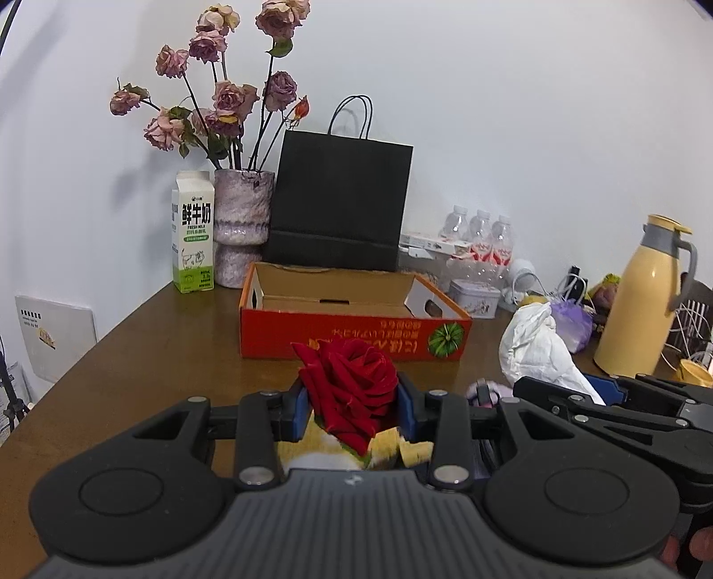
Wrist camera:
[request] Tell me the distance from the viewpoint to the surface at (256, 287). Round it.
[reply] around 56 cm
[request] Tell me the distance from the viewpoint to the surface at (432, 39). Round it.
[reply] around 61 cm
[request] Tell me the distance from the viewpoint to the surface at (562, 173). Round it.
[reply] around 74 cm
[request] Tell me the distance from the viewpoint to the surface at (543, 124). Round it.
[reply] around 69 cm
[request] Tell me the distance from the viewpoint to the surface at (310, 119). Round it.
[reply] around 66 cm
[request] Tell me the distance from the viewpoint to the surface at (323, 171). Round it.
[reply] around 61 cm
